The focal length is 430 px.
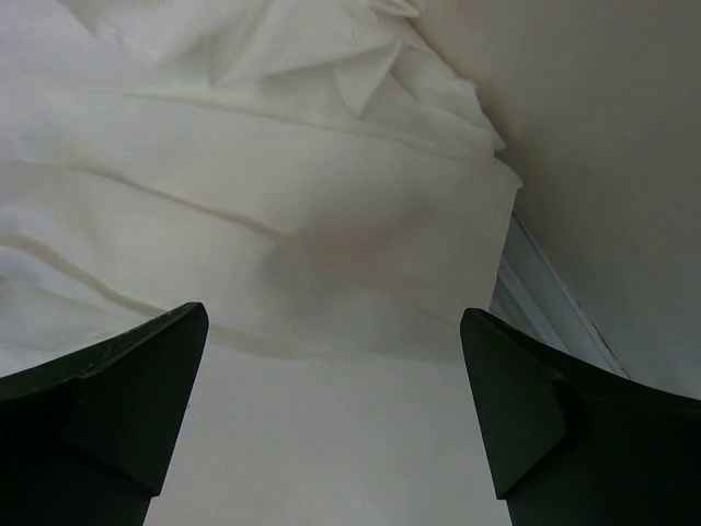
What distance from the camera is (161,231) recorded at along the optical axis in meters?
0.193

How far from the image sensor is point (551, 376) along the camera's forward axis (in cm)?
8.6

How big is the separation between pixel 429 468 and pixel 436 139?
0.231 metres

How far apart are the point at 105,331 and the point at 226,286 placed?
94mm

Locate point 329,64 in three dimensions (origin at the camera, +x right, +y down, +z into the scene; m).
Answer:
(-0.009, -0.086, 0.180)

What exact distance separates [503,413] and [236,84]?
0.173 meters

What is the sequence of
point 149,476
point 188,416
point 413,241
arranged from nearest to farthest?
point 149,476 → point 413,241 → point 188,416

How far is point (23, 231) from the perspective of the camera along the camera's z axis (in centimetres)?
19.4

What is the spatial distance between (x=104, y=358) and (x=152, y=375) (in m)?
0.019

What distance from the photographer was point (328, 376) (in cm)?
27.1

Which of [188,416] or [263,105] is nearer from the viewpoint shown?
[263,105]

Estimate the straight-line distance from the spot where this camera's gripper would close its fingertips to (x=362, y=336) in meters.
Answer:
0.052

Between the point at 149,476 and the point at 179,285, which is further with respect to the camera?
the point at 179,285

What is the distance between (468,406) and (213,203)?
0.664 feet

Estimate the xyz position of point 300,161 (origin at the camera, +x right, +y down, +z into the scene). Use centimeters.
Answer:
(-2.2, -4.7, 18.9)

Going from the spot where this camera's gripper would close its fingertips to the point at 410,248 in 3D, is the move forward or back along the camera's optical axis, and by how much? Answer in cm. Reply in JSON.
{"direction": "forward", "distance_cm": 3.5}

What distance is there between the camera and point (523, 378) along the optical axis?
9.9 centimetres

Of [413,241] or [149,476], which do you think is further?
[413,241]

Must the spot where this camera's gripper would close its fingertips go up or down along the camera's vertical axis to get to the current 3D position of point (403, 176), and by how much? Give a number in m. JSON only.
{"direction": "up", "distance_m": 0.055}

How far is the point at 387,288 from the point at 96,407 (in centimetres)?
12.5

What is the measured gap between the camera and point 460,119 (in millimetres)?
172

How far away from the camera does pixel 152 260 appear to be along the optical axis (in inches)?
7.67

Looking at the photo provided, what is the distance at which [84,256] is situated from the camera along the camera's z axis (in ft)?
0.638

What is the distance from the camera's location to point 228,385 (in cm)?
27.4

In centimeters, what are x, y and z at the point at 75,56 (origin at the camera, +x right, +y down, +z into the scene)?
(-13.0, -10.0, 19.9)

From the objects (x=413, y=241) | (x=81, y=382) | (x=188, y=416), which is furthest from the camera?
(x=188, y=416)

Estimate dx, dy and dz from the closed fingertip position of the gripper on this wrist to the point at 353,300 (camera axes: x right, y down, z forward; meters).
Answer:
(0.007, -0.002, 0.043)
